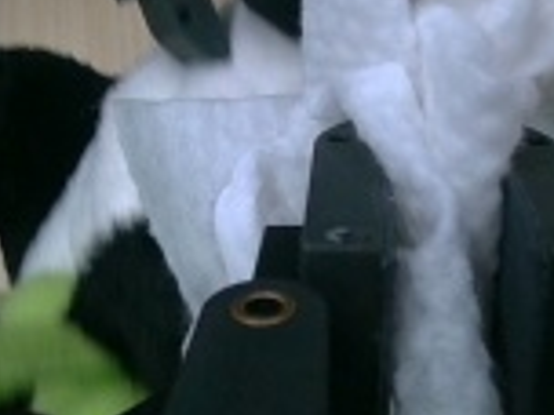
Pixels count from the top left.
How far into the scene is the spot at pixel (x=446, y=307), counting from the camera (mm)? around 87 millimetres
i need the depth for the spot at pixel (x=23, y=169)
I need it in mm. around 171 millimetres
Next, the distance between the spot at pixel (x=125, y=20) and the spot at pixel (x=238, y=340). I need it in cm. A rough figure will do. around 24 centimetres
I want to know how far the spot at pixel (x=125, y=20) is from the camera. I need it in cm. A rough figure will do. around 29 centimetres
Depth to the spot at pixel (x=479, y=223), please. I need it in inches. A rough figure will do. around 4 inches
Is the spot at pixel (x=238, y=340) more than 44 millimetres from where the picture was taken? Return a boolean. true
